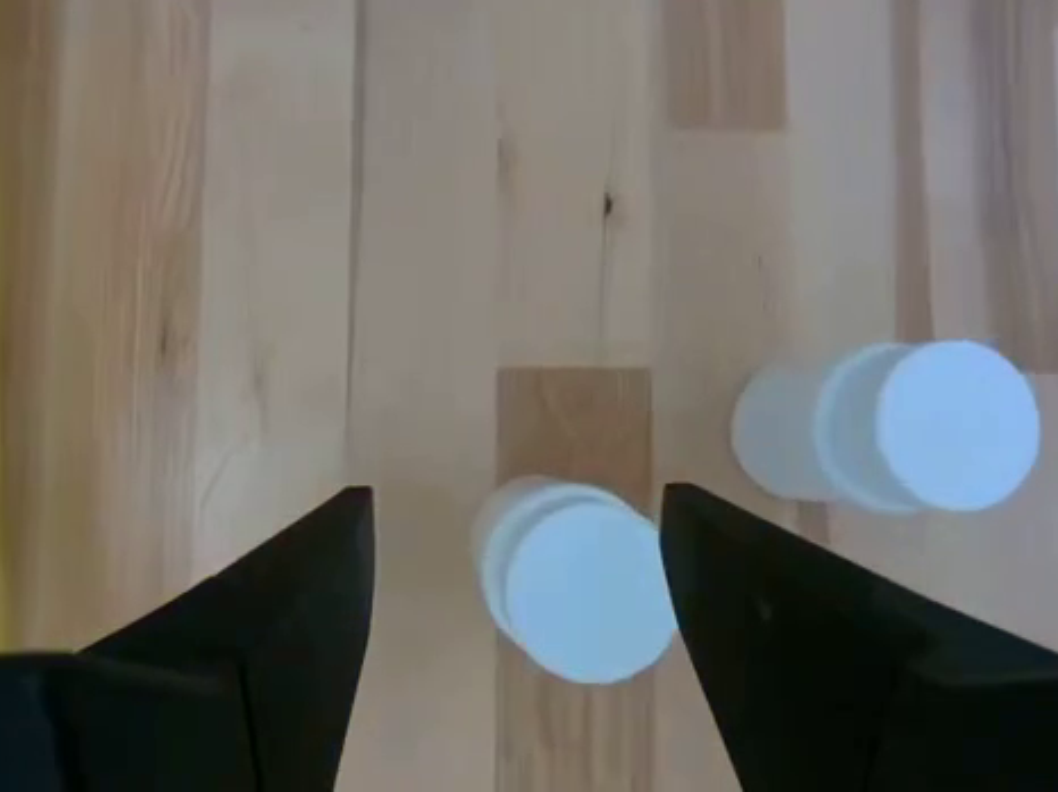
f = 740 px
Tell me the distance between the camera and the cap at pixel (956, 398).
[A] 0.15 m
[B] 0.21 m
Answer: [A]
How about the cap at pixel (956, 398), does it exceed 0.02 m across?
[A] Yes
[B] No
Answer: [A]
